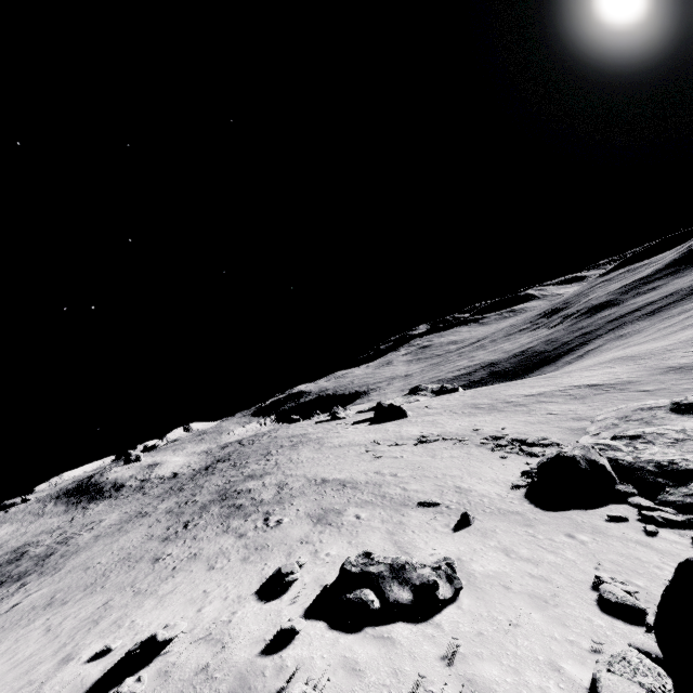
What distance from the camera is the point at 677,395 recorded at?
32.3m

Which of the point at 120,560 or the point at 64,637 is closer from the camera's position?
the point at 64,637

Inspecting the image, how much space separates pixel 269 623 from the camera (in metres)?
8.60

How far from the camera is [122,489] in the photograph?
5631 cm

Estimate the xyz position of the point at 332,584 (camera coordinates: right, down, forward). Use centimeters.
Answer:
(-37, 643, 937)

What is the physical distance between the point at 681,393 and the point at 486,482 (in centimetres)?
2741

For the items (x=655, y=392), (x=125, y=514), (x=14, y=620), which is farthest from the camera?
(x=125, y=514)

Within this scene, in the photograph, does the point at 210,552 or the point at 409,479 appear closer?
the point at 210,552

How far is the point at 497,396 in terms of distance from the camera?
51344 millimetres

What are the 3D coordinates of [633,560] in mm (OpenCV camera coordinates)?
(8809, 6553, 10617)

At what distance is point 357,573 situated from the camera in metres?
9.05

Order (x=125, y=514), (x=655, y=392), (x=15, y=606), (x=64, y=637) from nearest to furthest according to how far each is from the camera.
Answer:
(x=64, y=637) < (x=15, y=606) < (x=655, y=392) < (x=125, y=514)

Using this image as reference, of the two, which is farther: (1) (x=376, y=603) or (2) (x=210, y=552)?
(2) (x=210, y=552)

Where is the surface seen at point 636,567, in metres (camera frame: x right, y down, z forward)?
(8.53, 6.52, 10.20)

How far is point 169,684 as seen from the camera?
7.09 metres

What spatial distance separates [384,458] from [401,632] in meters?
19.9

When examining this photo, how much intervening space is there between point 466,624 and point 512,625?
1.01m

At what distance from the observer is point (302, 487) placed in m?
23.4

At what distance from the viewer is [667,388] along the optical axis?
35.0 meters

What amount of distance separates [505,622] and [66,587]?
21.8m

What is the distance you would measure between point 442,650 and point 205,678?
485cm

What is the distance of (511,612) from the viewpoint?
27.0 feet

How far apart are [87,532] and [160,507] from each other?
376 inches
